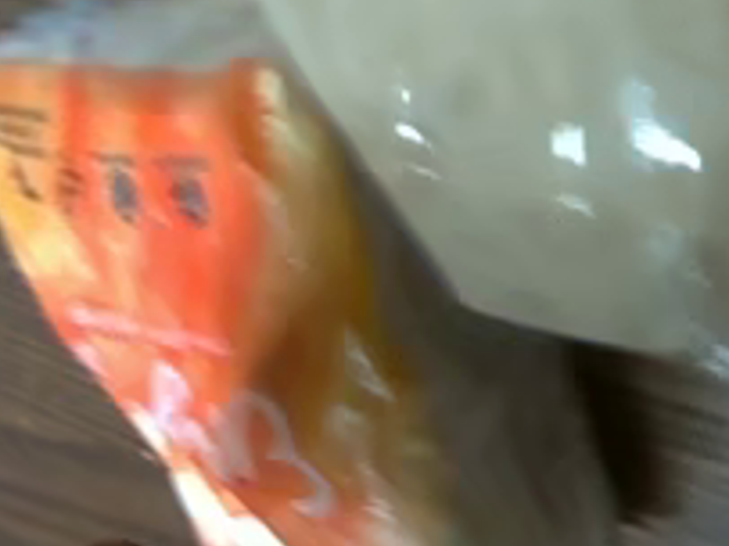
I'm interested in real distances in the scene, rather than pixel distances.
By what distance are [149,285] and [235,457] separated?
0.70 inches

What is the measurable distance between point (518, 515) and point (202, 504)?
1.39 inches

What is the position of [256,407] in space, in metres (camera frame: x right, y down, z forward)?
(-0.008, 0.011, 0.100)

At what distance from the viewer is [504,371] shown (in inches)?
4.09

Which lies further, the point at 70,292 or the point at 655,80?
the point at 70,292

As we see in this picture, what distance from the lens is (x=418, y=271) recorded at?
9.2 centimetres

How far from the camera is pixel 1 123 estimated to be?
10.6cm

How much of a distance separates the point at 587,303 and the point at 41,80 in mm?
55

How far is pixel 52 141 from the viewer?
0.10 metres

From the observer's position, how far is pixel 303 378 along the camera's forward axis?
95mm

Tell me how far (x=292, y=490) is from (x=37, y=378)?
0.368 feet

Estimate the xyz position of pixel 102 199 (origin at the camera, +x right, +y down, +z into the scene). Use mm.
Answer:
(-20, -6, 98)

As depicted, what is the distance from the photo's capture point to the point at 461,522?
10.2cm

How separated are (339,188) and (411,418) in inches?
0.84

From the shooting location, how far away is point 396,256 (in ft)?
0.29

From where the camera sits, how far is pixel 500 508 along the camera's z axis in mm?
106

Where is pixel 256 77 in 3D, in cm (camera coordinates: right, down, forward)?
(-0.7, -1.4, 8.5)

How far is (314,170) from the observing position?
85 mm

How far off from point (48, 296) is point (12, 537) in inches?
6.39
